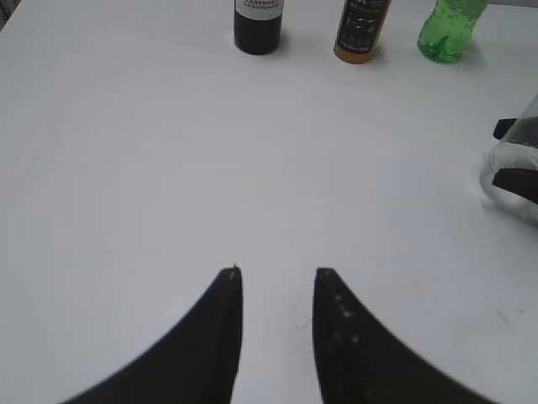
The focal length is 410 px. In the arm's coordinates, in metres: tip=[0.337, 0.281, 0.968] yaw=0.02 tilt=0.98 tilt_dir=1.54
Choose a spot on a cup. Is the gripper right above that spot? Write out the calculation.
Cup: pixel (513, 180)
Where the gripper would land: below the image
Error right in the image ≈ 0.225 m
Error up in the image ≈ 0.182 m
Image right, in the arm's axes = (cos(yaw), sin(yaw)) = (cos(0.02), sin(0.02)) = (1.000, 0.020)
Image up, in the arm's axes = (-sin(yaw), cos(yaw)) = (-0.020, 1.000)
Move = error right * image right + error up * image up = 0.225 * (1.000, 0.020) + 0.182 * (-0.020, 1.000) = (0.221, 0.186) m
Target = tip + move = (0.337, 0.281) + (0.221, 0.186) = (0.558, 0.467) m
Length of the move = sqrt(0.221^2 + 0.186^2) = 0.289 m
Lined up (within 0.02 m)? 0.289 >= 0.02, so no
